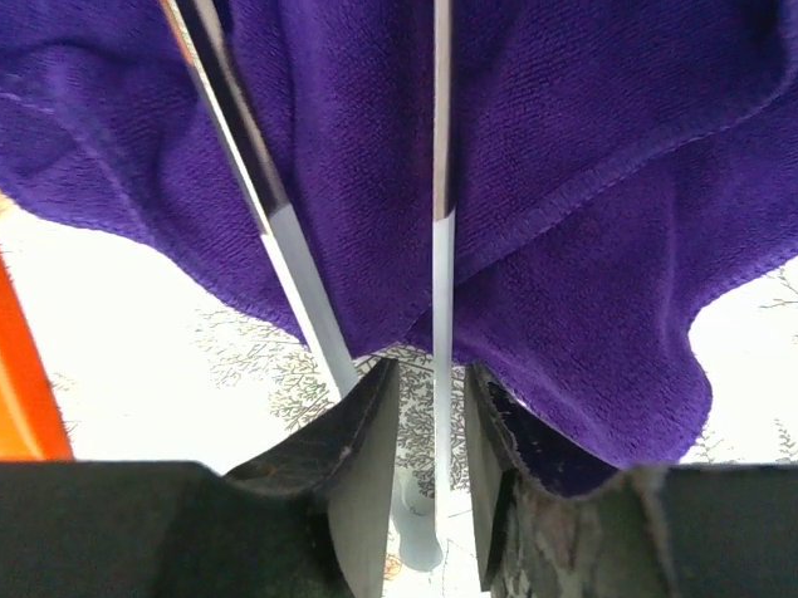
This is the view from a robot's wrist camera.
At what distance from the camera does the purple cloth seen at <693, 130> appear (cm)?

12.3 cm

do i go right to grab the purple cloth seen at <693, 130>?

yes

